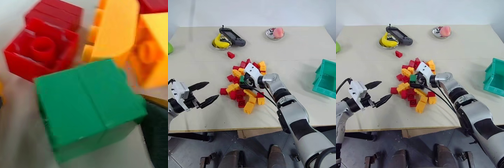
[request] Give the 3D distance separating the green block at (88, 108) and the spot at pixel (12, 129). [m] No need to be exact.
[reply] Approximately 0.05 m.
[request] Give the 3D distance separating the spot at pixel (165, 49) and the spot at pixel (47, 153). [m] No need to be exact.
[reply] Approximately 0.08 m.
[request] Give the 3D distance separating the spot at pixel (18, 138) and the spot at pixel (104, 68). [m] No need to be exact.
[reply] Approximately 0.05 m.
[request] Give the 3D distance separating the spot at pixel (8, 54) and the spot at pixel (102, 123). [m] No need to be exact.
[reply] Approximately 0.06 m.
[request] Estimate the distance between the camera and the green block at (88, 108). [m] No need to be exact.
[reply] Approximately 0.08 m.
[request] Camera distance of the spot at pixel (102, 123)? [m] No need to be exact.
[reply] Approximately 0.08 m.
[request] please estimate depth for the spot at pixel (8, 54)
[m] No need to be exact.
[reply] Approximately 0.10 m.
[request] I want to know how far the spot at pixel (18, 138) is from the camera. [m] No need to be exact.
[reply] Approximately 0.10 m.
